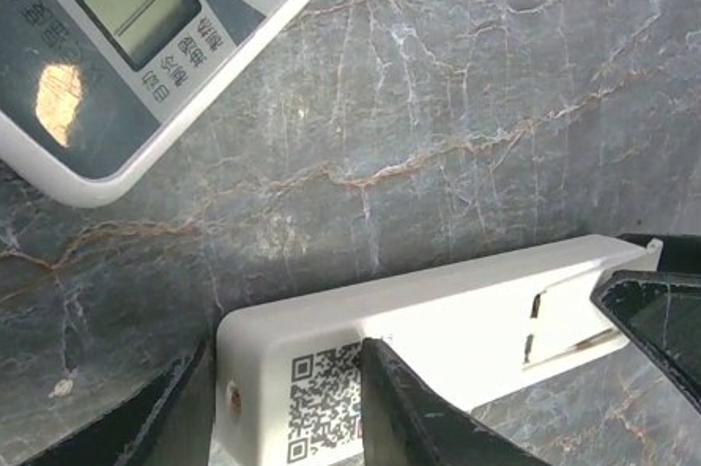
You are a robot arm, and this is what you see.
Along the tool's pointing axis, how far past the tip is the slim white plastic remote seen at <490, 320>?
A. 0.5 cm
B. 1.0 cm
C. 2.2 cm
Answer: C
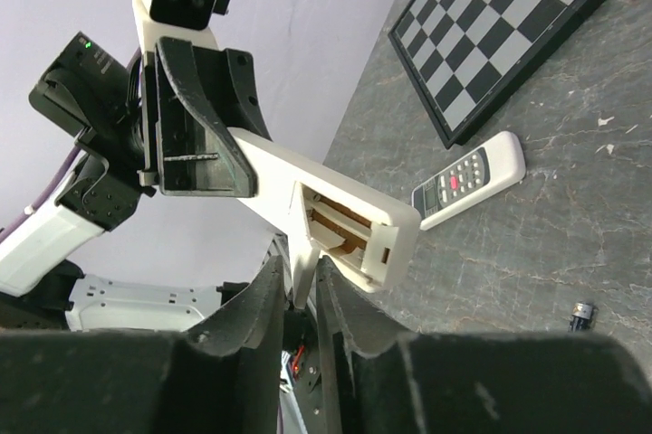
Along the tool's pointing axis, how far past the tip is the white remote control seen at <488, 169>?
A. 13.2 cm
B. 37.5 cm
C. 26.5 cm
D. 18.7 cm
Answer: D
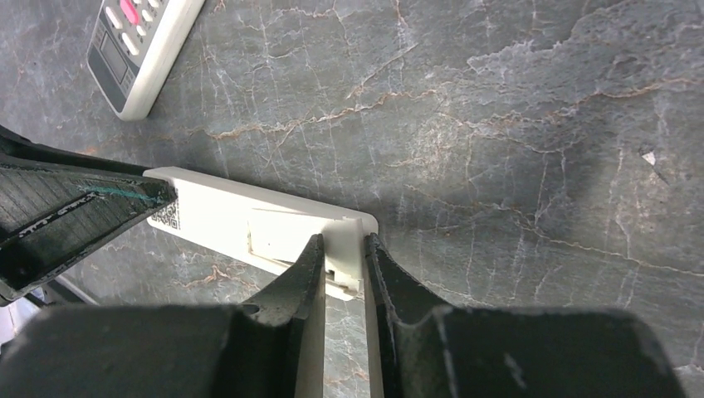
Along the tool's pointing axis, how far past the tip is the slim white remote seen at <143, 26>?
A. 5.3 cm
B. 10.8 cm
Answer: B
